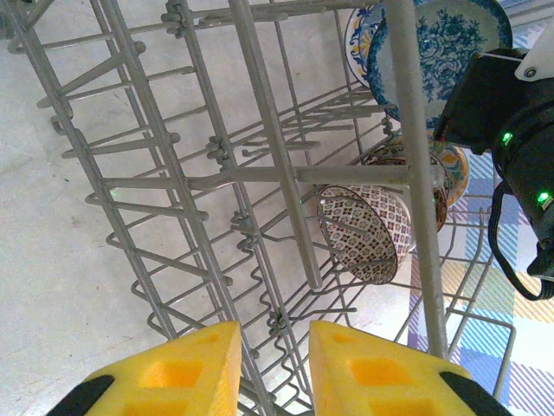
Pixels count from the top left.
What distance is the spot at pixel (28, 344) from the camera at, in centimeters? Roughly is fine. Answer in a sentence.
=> In this image, the depth of the spot at pixel (28, 344) is roughly 22 cm.
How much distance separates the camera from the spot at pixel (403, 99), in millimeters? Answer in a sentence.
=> The camera is separated from the spot at pixel (403, 99) by 65 mm.
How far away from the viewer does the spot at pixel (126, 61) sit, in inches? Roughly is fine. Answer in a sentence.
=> The z-distance from the camera to the spot at pixel (126, 61) is 4 in.
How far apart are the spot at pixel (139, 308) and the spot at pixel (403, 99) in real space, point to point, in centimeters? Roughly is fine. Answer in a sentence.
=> The spot at pixel (403, 99) lies at a distance from the spot at pixel (139, 308) of about 27 cm.
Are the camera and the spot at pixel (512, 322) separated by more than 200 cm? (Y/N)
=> N
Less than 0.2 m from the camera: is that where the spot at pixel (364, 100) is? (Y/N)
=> N
